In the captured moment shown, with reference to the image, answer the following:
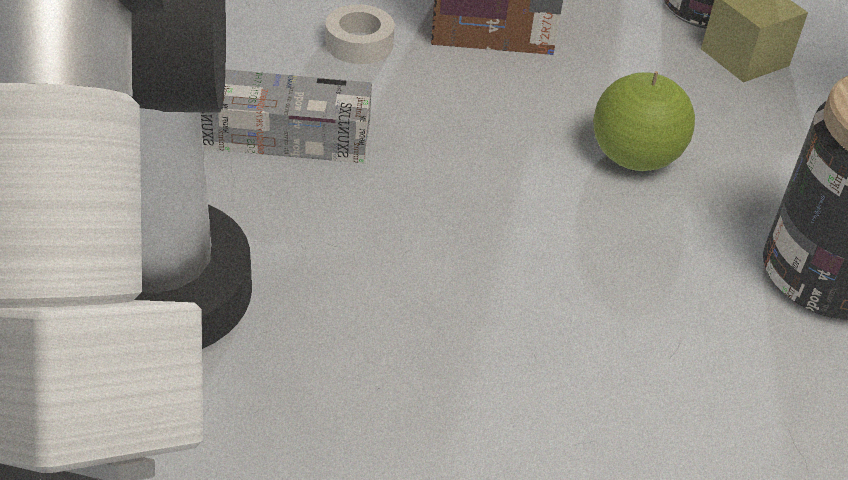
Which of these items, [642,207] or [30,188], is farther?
[642,207]

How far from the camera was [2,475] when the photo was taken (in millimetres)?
396

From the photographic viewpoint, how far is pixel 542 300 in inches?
28.25

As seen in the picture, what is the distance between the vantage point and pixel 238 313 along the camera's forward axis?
677mm

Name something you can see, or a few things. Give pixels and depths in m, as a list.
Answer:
- block (753, 35): 0.874 m

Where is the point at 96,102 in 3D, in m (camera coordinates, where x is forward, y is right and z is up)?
(0.371, -0.105, 0.044)

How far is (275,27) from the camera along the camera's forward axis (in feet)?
2.984

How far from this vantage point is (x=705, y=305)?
724 mm

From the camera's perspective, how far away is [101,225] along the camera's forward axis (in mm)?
372

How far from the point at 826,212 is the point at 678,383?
13.2 cm

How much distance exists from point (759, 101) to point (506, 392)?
359 millimetres

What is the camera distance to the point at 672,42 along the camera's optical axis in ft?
3.062

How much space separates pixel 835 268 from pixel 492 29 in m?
0.332

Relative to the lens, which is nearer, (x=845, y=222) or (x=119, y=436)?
(x=119, y=436)

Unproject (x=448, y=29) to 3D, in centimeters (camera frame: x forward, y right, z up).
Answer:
(89.6, 1.9, 16.3)

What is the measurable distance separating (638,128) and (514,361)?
0.193 meters

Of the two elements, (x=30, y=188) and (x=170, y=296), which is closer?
(x=30, y=188)

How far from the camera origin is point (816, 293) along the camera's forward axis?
71.0 centimetres
